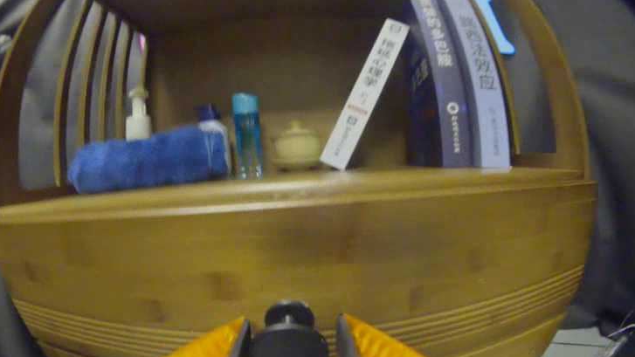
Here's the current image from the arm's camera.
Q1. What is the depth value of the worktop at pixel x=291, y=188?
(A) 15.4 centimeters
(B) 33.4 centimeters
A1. (A)

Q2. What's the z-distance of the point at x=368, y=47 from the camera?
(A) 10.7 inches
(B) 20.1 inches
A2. (B)

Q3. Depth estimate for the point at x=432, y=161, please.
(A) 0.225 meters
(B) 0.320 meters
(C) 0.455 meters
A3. (B)

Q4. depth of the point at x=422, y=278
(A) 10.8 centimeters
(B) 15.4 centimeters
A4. (B)

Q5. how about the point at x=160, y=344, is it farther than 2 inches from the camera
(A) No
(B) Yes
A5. (B)

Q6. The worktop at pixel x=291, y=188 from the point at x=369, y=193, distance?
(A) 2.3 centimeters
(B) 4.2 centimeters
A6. (B)

